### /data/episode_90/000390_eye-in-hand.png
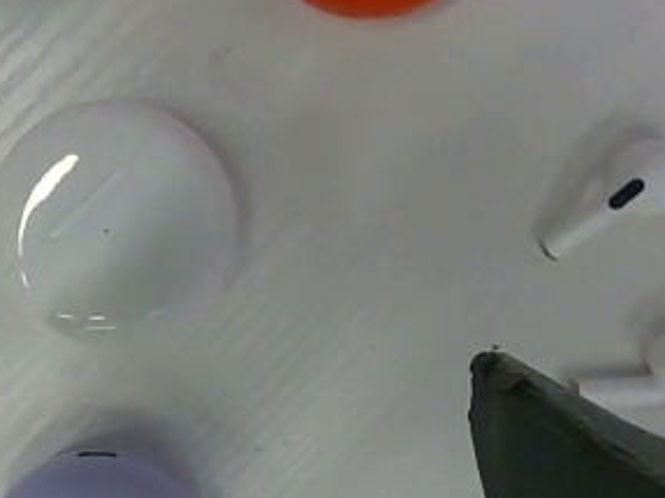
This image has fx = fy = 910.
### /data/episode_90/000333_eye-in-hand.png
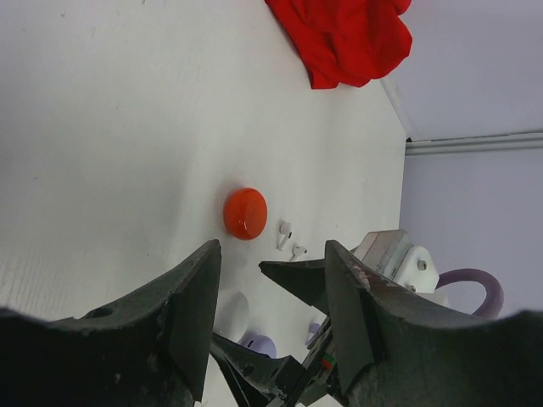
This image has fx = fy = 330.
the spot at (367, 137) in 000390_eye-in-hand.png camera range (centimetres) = 19.3
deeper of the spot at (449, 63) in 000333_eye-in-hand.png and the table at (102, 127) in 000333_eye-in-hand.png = spot at (449, 63) in 000333_eye-in-hand.png
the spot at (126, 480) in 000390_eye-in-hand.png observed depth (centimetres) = 18.4
